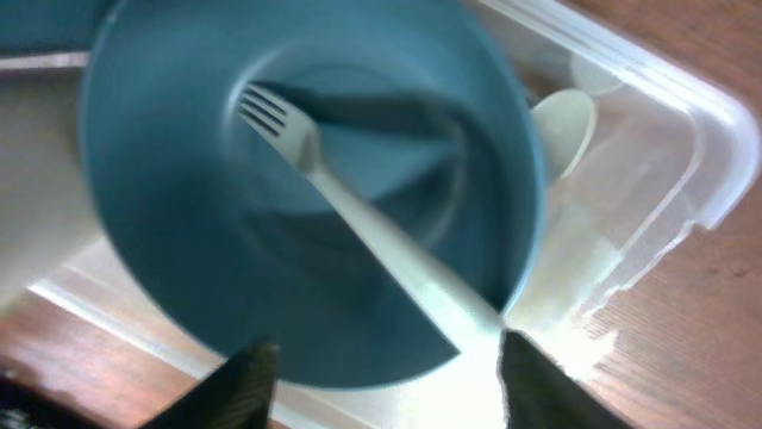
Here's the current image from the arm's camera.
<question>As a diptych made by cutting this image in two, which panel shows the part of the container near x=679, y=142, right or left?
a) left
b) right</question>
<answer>b</answer>
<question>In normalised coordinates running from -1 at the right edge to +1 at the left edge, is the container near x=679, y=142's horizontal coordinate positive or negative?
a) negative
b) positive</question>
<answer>a</answer>
